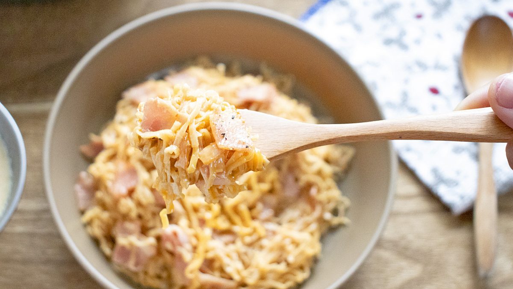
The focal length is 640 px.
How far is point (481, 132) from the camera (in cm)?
26.4
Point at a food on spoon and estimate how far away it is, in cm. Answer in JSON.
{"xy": [196, 144], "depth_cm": 26.0}
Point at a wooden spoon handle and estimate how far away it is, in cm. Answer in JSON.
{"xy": [485, 212], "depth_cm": 34.2}
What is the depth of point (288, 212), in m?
0.35
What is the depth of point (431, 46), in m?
0.39
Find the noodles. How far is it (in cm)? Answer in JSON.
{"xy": [226, 224], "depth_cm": 33.4}
